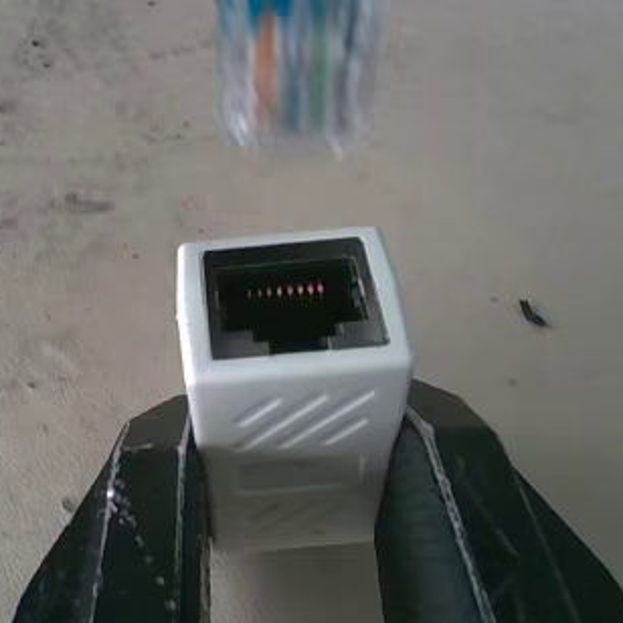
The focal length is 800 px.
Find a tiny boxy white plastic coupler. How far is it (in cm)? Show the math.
Pixel: (292, 387)
Opposite edges: (188, 400), (412, 379)
Size in the image = √((412 − 188)² + (400 − 379)²) = 225 px
True size ≈ 2.1 cm
Distance = focal length × true size ÷ size in the image = 800 × 2.1 ÷ 225 = 7.5 cm
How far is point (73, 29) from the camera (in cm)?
15.8
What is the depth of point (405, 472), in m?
0.08
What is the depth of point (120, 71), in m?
0.15
